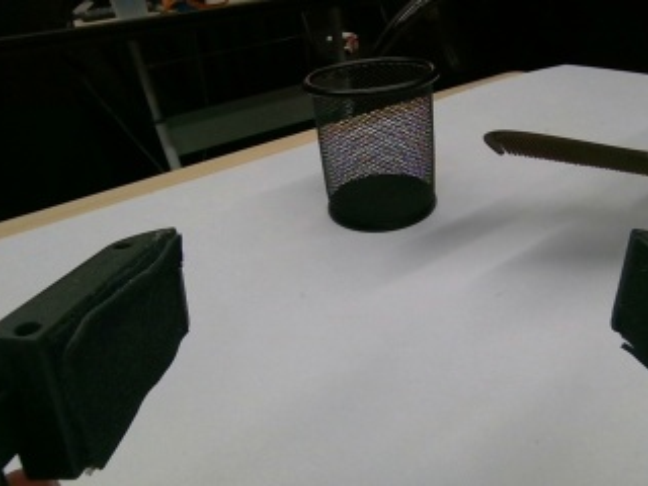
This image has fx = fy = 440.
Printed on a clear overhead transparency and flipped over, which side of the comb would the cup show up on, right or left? right
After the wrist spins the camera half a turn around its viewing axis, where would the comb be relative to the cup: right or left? left
